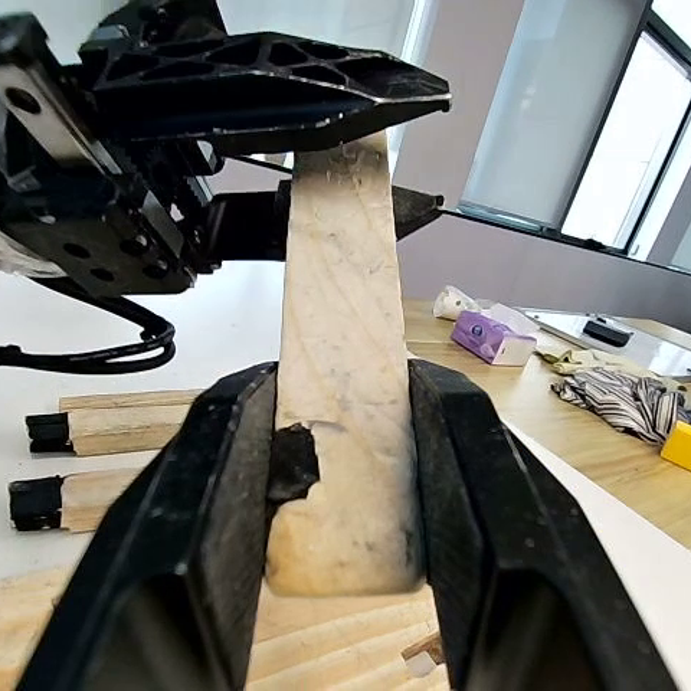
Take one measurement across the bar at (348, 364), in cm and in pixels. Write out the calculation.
Real span: about 2.8 cm
Edges: (278, 368), (406, 361)
Span in pixels = sqrt((406 - 278)^2 + (368 - 361)^2) = 128 px
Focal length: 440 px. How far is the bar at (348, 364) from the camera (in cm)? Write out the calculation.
Distance = focal length * real span / span in pixels = 440 * 2.8 / 128 = 9.6 cm
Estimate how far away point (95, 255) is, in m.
0.152
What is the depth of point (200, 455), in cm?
6.3
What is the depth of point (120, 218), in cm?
13.3
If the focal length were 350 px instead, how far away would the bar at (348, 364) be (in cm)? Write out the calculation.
Distance = focal length * real span / span in pixels = 350 * 2.8 / 128 = 7.7 cm
